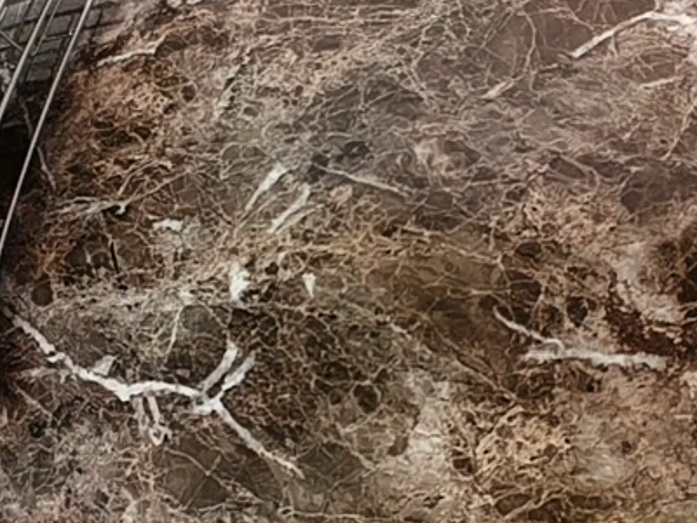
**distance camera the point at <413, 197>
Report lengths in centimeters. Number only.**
21.9

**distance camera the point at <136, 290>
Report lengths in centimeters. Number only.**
25.0

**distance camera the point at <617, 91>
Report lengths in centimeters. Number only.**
20.4

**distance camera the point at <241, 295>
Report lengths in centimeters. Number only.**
23.2

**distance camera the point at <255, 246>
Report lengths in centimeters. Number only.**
23.6

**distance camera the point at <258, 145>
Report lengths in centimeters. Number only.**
24.8

